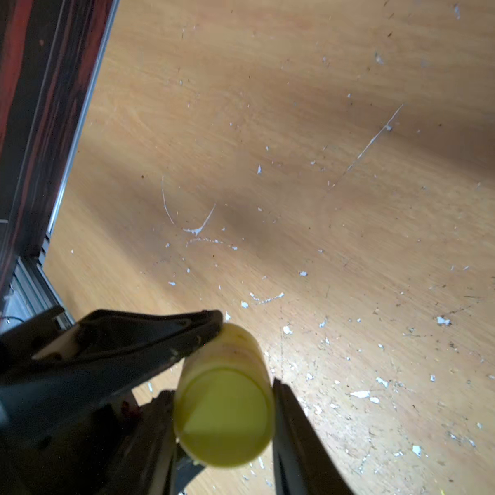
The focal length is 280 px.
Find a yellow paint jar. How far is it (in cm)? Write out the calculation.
Location: (224, 409)
Opposite edges: (175, 395), (272, 395)
Apparent span = 272 − 175 = 97 px
True span ≈ 2.9 cm
Depth = focal length × true span ÷ apparent span = 280 × 2.9 ÷ 97 = 8.4 cm
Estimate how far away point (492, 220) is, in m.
0.18
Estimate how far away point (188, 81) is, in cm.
34.3
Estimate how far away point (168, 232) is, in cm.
35.2
